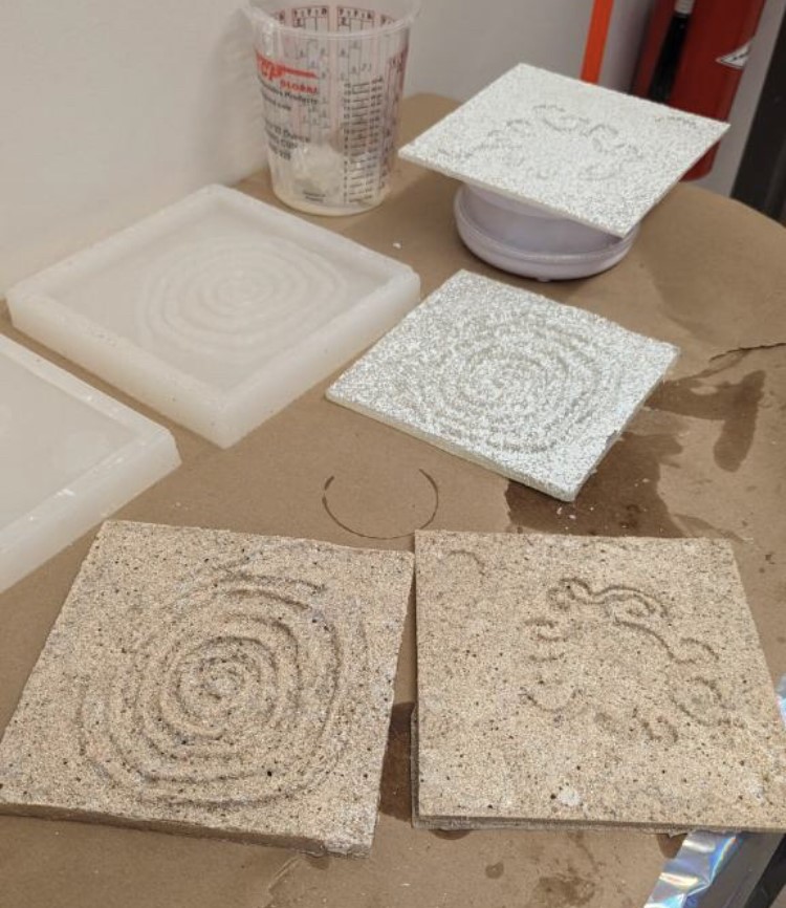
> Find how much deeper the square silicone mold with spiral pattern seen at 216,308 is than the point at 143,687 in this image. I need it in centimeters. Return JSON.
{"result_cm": 18.3}
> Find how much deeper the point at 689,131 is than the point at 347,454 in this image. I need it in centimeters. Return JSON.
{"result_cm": 12.4}
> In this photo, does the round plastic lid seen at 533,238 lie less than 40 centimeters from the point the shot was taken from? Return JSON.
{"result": false}
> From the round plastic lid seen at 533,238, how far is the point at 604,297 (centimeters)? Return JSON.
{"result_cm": 5.9}
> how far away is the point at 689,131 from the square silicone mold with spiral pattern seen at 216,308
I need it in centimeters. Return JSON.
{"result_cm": 32.6}
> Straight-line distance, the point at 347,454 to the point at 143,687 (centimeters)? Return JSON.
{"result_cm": 18.4}
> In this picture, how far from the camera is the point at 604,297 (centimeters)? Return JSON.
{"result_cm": 87.4}
